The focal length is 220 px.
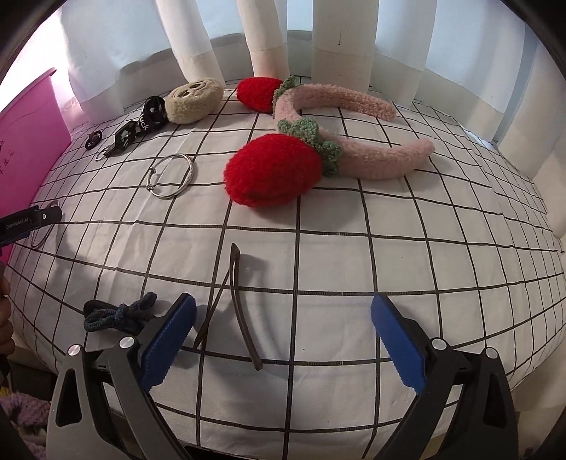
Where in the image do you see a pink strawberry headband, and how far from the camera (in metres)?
(318, 142), 0.136 metres

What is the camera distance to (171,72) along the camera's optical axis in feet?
0.838

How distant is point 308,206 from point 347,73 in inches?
8.19

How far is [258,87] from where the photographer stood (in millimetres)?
189

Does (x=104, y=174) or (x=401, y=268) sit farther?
(x=104, y=174)

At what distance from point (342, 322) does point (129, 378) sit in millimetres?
102

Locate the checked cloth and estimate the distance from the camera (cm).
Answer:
[388,248], 13.0 cm

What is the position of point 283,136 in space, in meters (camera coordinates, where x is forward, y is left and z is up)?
(0.135, 0.000, 0.071)

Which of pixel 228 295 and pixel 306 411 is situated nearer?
pixel 306 411

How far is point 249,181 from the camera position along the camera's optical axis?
121 millimetres

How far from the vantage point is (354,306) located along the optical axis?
11.3 centimetres

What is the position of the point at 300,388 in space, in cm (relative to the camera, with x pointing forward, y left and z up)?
(9.1, -0.8, -7.4)

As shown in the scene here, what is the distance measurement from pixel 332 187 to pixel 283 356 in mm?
118

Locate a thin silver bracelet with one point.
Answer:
[173, 176]

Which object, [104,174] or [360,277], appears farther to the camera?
[104,174]

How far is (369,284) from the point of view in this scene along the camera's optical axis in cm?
11.9

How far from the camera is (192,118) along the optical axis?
0.193 m

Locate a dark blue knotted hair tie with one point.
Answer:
[117,312]

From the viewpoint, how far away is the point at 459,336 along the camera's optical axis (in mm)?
98

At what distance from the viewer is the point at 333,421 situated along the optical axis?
0.081 m

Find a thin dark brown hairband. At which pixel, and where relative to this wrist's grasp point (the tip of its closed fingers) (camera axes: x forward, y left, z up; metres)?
[241,311], offset (-0.019, 0.024, -0.001)

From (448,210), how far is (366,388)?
0.510ft
